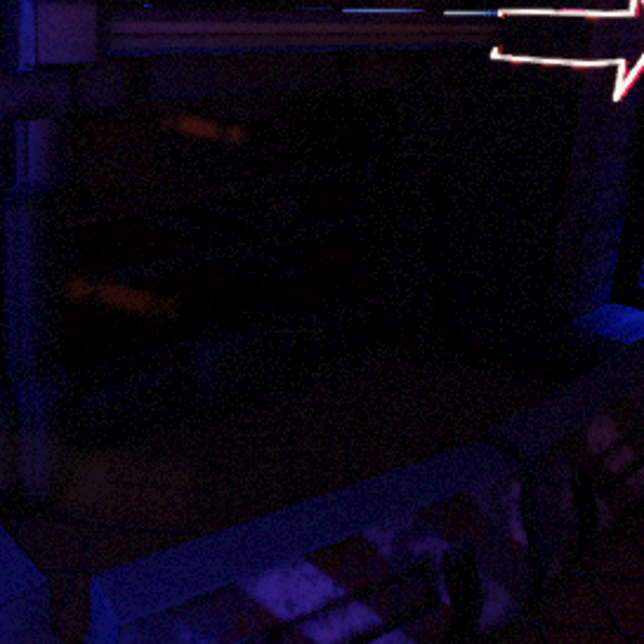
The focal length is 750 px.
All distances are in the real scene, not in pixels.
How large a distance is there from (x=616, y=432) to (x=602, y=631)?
1335 millimetres

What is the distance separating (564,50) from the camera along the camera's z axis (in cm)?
680

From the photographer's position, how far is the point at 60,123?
4.31 meters

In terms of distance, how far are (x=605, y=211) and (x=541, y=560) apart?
4.64 m

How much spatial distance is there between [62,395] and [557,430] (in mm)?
3138

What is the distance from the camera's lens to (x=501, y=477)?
15.0ft

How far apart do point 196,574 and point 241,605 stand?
256mm

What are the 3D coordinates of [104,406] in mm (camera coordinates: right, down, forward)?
(-1695, 629, 5747)

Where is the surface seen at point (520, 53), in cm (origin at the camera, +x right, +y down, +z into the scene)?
(173, -248, 704)

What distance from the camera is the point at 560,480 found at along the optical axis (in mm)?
5168

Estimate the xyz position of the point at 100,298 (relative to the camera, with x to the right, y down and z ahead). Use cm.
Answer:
(-172, -19, 563)

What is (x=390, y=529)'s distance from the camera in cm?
411

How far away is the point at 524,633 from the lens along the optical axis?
482 cm

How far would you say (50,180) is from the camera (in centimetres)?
431

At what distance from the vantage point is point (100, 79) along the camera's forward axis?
4586mm

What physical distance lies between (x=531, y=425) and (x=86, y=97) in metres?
3.45

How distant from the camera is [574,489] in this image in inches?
212
